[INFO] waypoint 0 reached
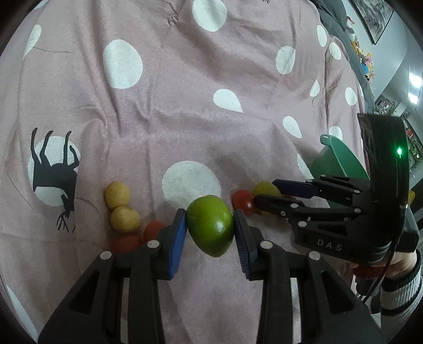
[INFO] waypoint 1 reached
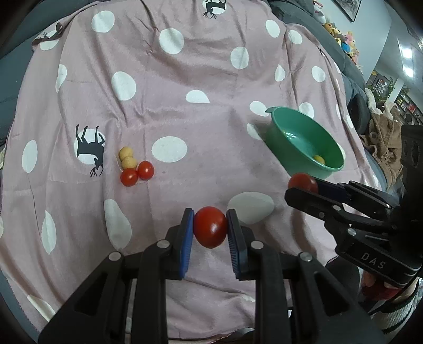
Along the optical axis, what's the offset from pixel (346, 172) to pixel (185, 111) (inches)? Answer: -2.3in
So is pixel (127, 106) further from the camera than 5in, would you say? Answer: Yes
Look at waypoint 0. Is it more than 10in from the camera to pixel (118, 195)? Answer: No
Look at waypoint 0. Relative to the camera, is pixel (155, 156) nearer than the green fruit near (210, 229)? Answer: No
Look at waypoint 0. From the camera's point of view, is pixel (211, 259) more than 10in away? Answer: No
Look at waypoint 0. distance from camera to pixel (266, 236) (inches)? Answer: 6.7in
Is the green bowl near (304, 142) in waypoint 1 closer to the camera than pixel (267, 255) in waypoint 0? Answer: No
